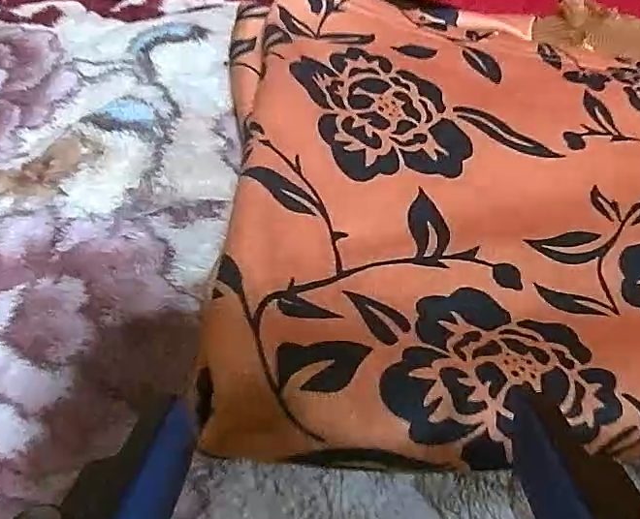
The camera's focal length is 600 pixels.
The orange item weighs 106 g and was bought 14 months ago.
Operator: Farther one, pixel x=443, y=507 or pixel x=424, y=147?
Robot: Pixel x=424, y=147 is further away.
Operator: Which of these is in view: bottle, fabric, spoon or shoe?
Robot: Fabric
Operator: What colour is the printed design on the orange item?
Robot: Black or very dark
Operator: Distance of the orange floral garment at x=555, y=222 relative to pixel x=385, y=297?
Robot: approx 80 millimeters
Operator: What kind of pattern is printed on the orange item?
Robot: Floral
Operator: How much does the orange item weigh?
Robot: 106 g
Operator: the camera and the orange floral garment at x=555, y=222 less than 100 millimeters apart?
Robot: No
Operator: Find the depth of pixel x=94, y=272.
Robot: Close to 200 millimeters.
